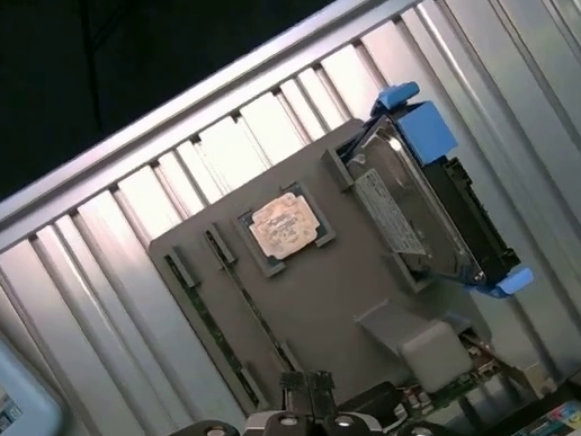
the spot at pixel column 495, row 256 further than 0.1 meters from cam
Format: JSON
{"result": true}
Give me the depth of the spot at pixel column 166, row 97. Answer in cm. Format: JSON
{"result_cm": 118}
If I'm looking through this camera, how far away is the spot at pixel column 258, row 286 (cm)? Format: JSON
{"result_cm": 36}
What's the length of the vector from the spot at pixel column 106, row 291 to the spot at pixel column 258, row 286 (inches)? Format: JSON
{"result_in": 5}
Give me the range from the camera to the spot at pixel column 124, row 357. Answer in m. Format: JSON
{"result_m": 0.36}
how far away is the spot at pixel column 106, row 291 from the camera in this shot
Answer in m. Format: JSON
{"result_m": 0.36}
